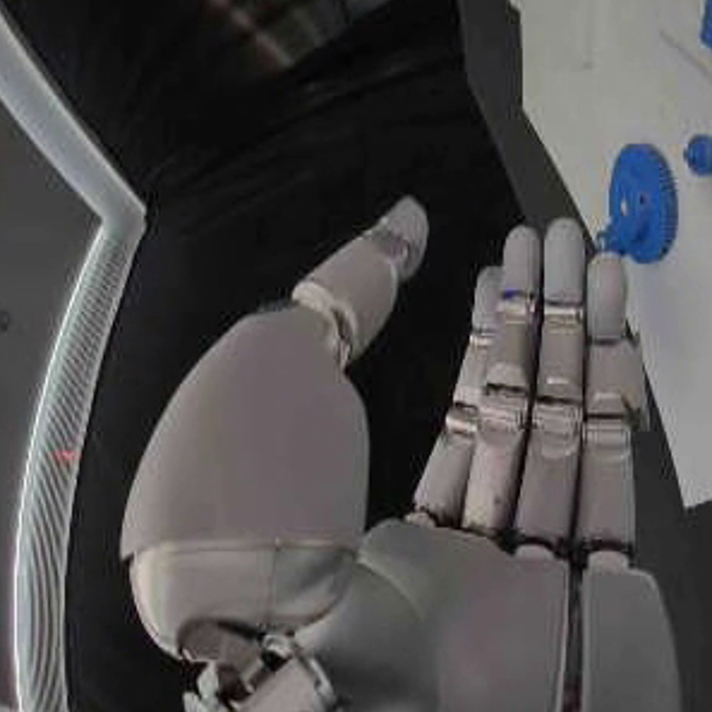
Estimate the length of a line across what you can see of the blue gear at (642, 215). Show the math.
True size ≈ 5.9 cm
Opposite edges: (638, 262), (649, 145)
Size in pixels = √((649 − 638)² + (262 − 145)²) = 118 px
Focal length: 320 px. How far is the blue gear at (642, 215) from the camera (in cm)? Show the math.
Distance from the camera = focal length × true size ÷ size in pixels = 320 × 5.9 ÷ 118 = 16.0 cm
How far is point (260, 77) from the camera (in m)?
1.055
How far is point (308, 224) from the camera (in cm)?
99.5
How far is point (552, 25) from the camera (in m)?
0.207
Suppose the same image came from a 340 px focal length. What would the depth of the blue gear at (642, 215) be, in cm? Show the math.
Distance from the camera = focal length × true size ÷ size in pixels = 340 × 5.9 ÷ 118 = 17.0 cm
